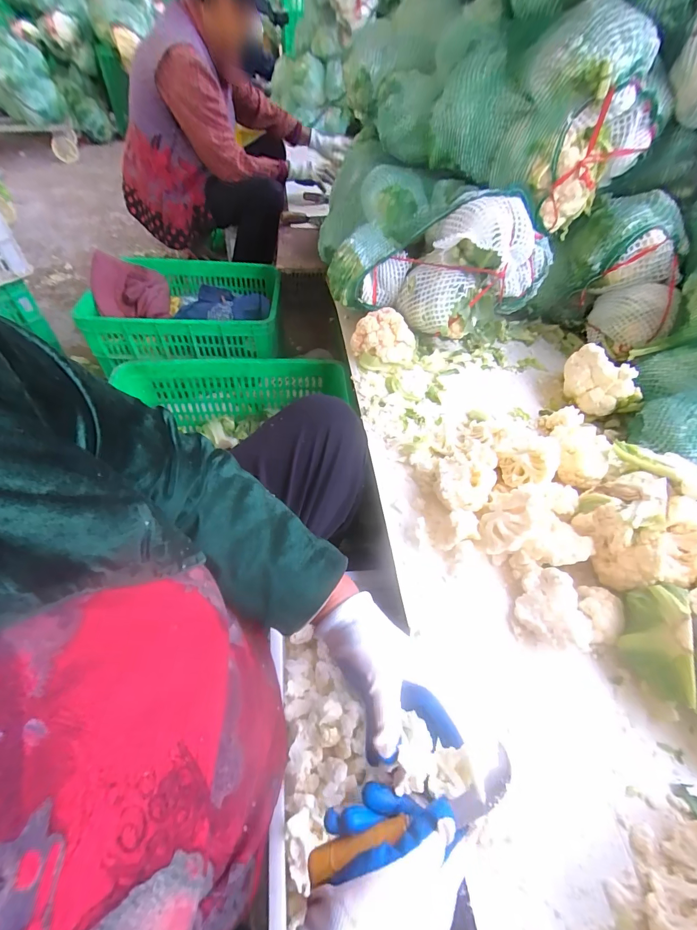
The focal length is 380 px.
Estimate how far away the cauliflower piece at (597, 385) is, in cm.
71.8
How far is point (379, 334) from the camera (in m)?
0.722
